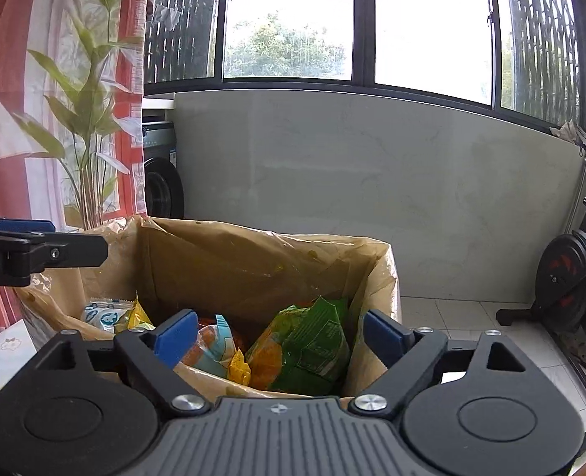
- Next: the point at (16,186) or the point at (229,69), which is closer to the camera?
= point at (16,186)
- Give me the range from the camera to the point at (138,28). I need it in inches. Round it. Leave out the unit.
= 25
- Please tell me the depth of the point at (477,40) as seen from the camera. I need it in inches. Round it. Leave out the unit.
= 47
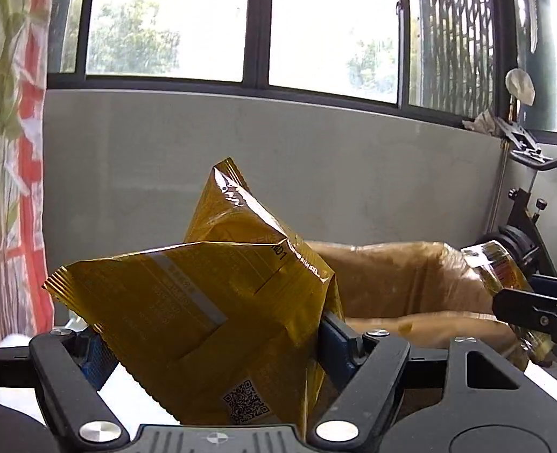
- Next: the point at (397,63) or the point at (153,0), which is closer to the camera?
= point at (153,0)
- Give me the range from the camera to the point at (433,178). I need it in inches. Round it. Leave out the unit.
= 74
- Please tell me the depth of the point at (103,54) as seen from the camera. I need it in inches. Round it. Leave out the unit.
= 57
